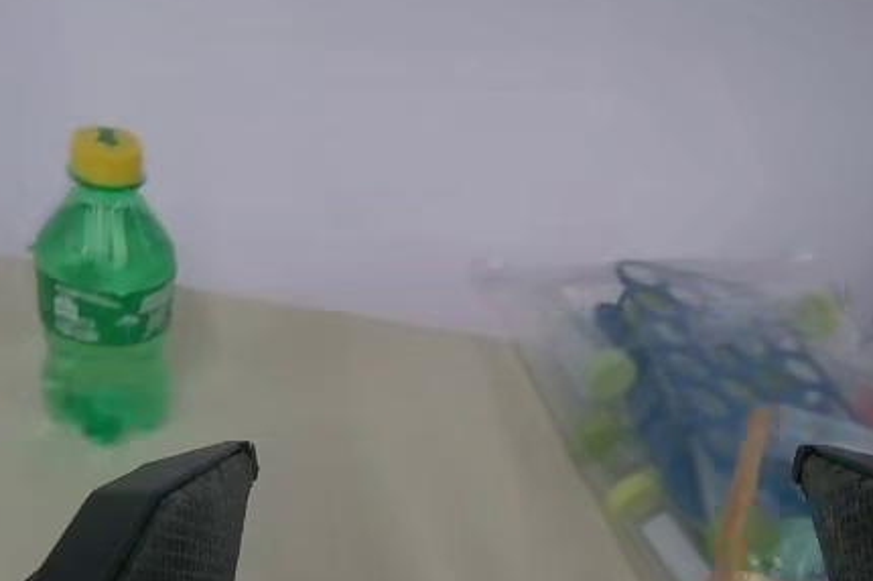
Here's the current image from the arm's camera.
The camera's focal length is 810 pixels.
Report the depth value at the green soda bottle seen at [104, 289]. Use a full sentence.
The z-distance from the camera to the green soda bottle seen at [104, 289] is 36.8cm.

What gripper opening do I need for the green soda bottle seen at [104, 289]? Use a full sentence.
The real-world width of the green soda bottle seen at [104, 289] is close to 6.1cm.

